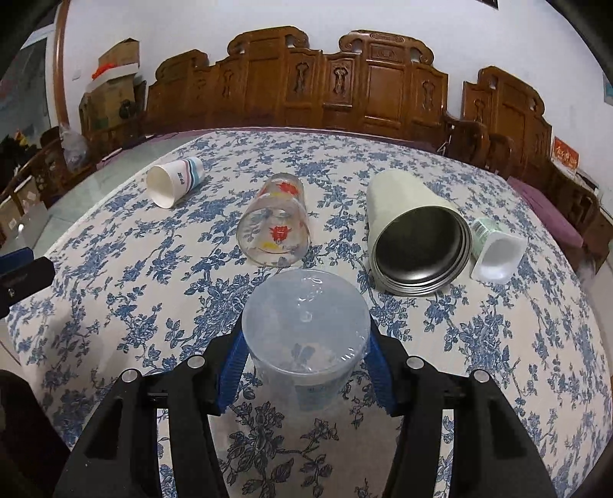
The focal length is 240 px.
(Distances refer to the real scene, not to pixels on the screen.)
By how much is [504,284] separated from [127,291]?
1.400 ft

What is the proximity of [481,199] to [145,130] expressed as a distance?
218.7 centimetres

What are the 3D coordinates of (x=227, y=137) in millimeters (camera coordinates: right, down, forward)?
(-232, -360, 611)

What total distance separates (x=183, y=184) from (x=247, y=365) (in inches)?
11.09

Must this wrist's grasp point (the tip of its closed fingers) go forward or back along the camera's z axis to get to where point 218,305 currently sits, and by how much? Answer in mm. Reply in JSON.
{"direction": "forward", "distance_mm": 62}

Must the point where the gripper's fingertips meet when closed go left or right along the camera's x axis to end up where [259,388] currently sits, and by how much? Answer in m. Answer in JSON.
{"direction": "left", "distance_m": 0.032}

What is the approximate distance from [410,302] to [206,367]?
0.179 m

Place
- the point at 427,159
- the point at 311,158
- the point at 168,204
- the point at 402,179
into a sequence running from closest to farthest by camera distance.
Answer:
1. the point at 402,179
2. the point at 168,204
3. the point at 311,158
4. the point at 427,159

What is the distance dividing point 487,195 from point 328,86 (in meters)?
1.065

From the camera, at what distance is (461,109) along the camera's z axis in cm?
91.5

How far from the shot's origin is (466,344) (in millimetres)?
160

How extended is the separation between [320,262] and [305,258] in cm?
1.6

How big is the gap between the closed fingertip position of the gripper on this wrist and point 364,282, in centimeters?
10.3

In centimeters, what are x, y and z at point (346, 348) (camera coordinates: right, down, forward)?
(1.6, 3.5, 8.6)

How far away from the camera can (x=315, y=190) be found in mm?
346

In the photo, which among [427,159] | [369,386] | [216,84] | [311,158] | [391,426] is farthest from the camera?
[216,84]

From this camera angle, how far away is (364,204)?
0.319m

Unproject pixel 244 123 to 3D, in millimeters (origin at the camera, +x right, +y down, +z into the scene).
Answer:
(-371, -827, 1243)

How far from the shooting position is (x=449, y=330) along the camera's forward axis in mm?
173

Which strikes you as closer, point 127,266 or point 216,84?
point 127,266

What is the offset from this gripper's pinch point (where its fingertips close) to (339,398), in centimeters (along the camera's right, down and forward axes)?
(2.2, 5.8, 0.8)

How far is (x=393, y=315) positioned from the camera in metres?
0.186

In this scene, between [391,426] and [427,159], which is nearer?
[391,426]

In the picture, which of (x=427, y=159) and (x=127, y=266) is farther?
(x=427, y=159)

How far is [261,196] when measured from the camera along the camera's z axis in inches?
8.18

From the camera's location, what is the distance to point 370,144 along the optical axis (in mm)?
563

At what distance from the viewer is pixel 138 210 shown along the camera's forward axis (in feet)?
1.038
